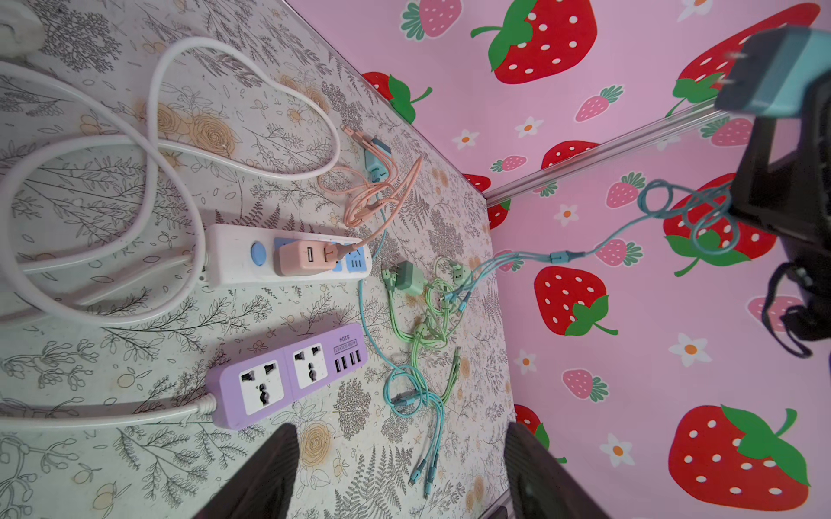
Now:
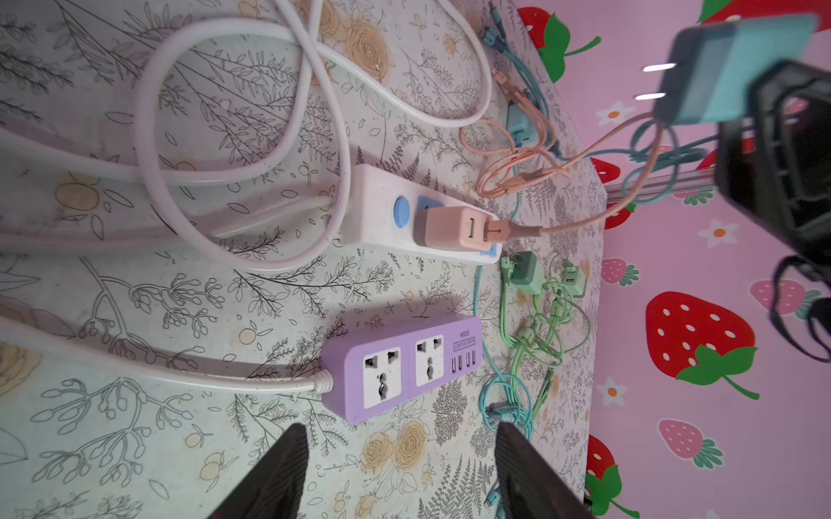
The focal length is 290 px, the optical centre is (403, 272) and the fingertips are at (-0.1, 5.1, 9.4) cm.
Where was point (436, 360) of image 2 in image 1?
[317, 364]
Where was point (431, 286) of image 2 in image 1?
[312, 306]
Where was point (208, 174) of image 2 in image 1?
[67, 258]
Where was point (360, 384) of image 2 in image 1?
[240, 396]
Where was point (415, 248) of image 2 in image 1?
[279, 279]
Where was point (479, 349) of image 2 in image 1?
[363, 349]
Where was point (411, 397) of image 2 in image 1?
[299, 400]
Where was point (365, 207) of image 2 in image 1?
[220, 256]
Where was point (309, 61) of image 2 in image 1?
[151, 156]
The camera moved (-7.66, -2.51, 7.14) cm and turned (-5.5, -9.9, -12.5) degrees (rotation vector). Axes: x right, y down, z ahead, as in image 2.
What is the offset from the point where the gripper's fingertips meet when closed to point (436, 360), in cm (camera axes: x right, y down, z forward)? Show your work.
Match in image 1: (317, 364)
Lens distortion: small
With the camera's turn undone = (317, 364) rotated by (5.5, 9.9, 12.5) degrees = (357, 317)
Disparity in x = 357 − 436 = -79 px
Pixels from centre = 357 − 403 = -46 px
Depth = (focal length × move right − pixels from centre × move ahead) ÷ disparity = (290 × (-7.66) − (-46) × 7.14) ÷ (-79) = (-2221.4 − (-328.44)) ÷ (-79) = -1892.96 ÷ (-79) = 24.0 cm
Right of the camera ≈ 2.7 cm
Down from the camera ≈ 6.8 cm
Offset = (right, down, depth) − fingertips = (2.7, 6.8, 24.0) − (-0.1, 5.1, 9.4) = (2.8, 1.7, 14.6) cm
Between the fingers? no
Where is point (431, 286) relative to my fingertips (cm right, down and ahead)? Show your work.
Match in image 1: (312, 306)
Lens distortion: small
With the camera's turn undone = (312, 306) rotated by (5.5, 9.9, 12.5) degrees = (363, 263)
Disparity in x = 363 − 431 = -68 px
Pixels from centre = 363 − 403 = -40 px
Depth = (focal length × move right − pixels from centre × move ahead) ÷ disparity = (290 × (-7.66) − (-40) × 7.14) ÷ (-68) = (-2221.4 − (-285.6)) ÷ (-68) = -1935.8 ÷ (-68) = 28.5 cm
Right of the camera = (x − centre x) × depth ÷ focal length = (431 − 403) × 28.5 ÷ 290 = 2.8 cm
Down from the camera = (y − centre y) × depth ÷ focal length = (286 − 272) × 28.5 ÷ 290 = 1.4 cm
Offset = (right, down, depth) − fingertips = (2.8, 1.4, 28.5) − (-0.1, 5.1, 9.4) = (2.9, -3.7, 19.1) cm
Between the fingers? no
